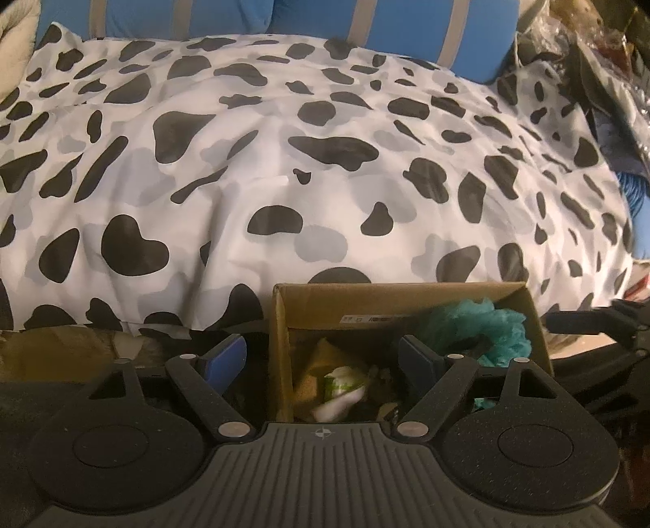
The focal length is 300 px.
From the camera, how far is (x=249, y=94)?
375 mm

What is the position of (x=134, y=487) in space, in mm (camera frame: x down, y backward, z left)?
(40, -37, 35)

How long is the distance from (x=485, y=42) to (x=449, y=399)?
0.816m

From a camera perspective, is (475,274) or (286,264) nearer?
(286,264)

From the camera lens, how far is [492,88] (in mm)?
585

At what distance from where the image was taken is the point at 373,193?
306 millimetres

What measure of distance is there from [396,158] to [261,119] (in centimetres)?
17.5

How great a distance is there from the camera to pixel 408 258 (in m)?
0.299

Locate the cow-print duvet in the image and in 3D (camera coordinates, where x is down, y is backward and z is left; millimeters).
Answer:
[284,162], at (-114, -302, 41)

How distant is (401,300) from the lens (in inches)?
10.13

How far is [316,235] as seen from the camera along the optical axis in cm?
27.8

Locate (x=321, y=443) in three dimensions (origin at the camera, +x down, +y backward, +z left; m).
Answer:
(0.037, -0.057, 0.000)

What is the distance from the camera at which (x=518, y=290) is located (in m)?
0.274

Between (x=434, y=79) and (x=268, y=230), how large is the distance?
1.677 ft

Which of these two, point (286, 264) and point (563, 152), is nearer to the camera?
point (286, 264)

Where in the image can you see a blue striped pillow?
[406,24]

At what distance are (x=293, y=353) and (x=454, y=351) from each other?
0.176m

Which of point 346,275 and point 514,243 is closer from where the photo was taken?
point 346,275

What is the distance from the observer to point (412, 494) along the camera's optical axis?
0.136ft

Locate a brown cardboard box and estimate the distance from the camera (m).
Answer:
[406, 291], 0.246 m
